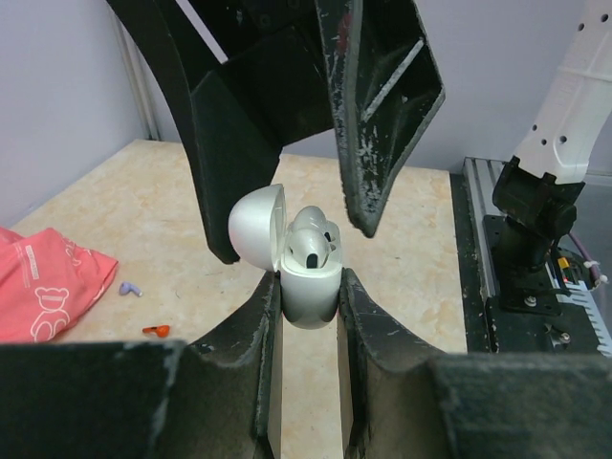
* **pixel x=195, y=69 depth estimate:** 5.9 inches.
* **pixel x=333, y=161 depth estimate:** 30.4 inches.
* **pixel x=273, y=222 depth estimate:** 4.6 inches.
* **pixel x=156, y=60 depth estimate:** 5.8 inches.
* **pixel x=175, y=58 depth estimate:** 5.7 inches.
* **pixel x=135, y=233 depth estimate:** 23.1 inches.
